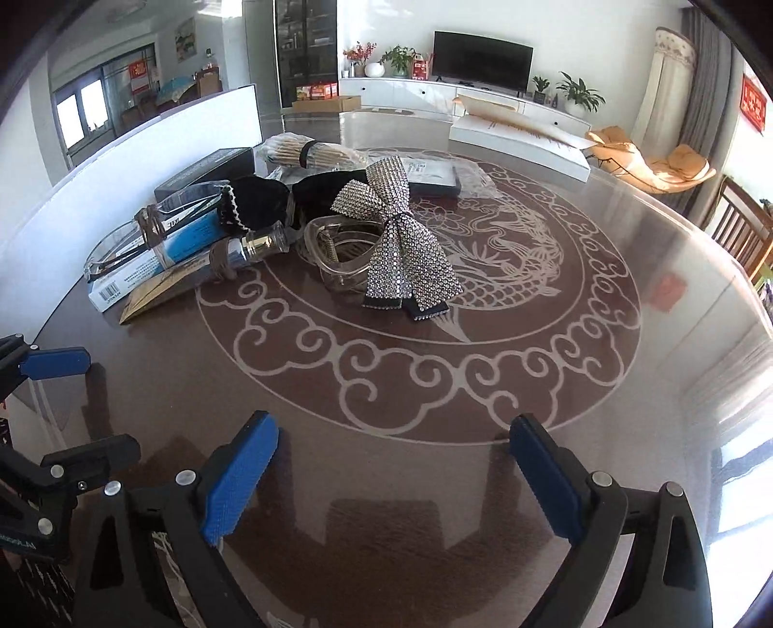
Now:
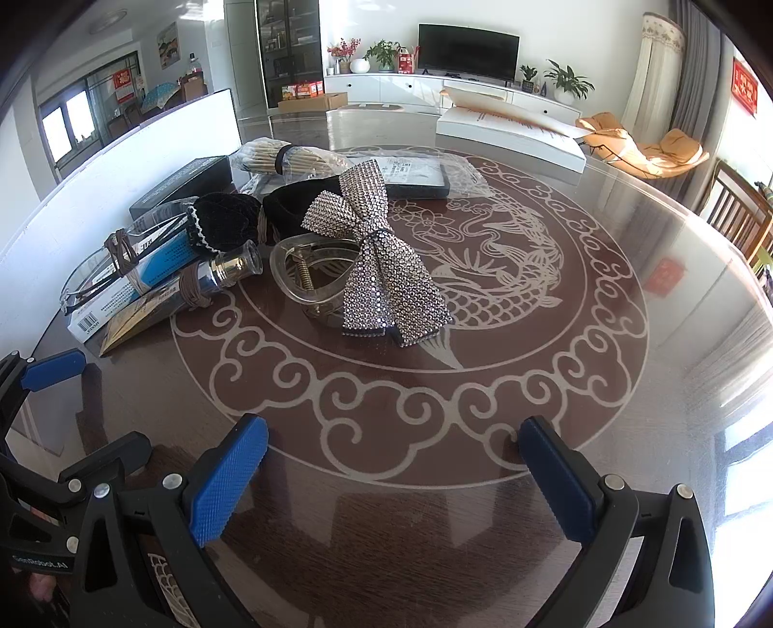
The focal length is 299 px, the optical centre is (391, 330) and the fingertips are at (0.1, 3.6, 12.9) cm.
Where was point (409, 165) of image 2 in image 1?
[424, 166]
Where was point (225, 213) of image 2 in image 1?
[259, 194]
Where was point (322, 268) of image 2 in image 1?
[343, 250]
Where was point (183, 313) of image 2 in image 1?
[208, 285]
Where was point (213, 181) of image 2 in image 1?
[237, 171]
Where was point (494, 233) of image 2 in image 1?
[501, 230]
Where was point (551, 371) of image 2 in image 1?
[550, 350]
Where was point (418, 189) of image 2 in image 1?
[432, 188]
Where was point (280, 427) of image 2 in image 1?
[301, 386]
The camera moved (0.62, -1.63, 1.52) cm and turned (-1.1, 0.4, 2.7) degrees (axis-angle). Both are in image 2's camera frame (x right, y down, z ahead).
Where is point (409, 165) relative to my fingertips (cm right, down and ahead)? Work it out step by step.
Same point in image 1: (424, 166)
Lens distortion: too large to triangulate
Depth by eye ~ 23.3 cm
Right of the camera ~ 1.6 cm
Down from the camera ~ -14.5 cm
Offset = (right, down, depth) - fingertips = (1.6, -14.5, 23.3) - (0.1, 3.6, 12.9) = (1.5, -18.1, 10.4) cm
Between the fingers? no
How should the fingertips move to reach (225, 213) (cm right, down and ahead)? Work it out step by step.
Same point in image 1: (259, 194)
Lens distortion: too large to triangulate
Depth by eye ~ 13.6 cm
Right of the camera ~ -9.1 cm
Down from the camera ~ -6.4 cm
Offset = (right, down, depth) - fingertips = (-9.1, -6.4, 13.6) - (0.1, 3.6, 12.9) = (-9.2, -10.0, 0.7) cm
Between the fingers? no
